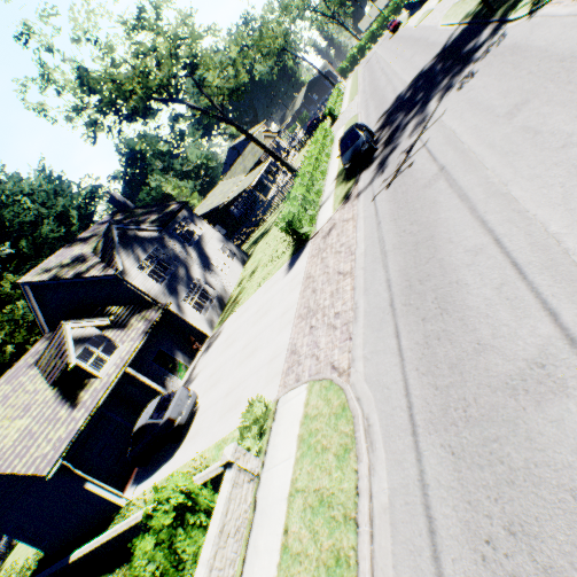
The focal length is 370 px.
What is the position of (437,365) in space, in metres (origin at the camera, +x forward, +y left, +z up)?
(6.62, -2.67, -1.34)

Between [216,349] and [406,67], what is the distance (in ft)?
85.5

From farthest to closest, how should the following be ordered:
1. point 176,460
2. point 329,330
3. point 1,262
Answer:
point 1,262 → point 176,460 → point 329,330

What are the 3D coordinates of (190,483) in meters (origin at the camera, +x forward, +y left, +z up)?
(8.72, 2.19, -4.36)

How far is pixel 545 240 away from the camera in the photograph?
6.24 meters

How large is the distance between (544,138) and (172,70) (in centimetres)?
2616

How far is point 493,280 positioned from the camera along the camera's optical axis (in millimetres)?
6677

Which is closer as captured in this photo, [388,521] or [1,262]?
[388,521]

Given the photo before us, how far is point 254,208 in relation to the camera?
4248cm

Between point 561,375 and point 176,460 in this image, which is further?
point 176,460

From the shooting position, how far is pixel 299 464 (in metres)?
8.03

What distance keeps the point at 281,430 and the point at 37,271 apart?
73.3 ft

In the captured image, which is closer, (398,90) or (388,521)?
(388,521)

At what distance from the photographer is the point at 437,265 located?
8.38 metres

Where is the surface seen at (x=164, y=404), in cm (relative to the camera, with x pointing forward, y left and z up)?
(1606, 521, -482)

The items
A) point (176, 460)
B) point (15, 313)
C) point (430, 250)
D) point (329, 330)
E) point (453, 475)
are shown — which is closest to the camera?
point (453, 475)

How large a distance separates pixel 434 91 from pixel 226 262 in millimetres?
18868

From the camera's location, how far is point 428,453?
5.75m

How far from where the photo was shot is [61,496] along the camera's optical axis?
16926 millimetres

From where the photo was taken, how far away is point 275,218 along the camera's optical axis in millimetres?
33483

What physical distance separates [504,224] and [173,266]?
73.7 feet

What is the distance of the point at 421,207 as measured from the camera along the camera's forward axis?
35.6 ft

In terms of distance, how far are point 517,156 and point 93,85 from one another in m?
29.0
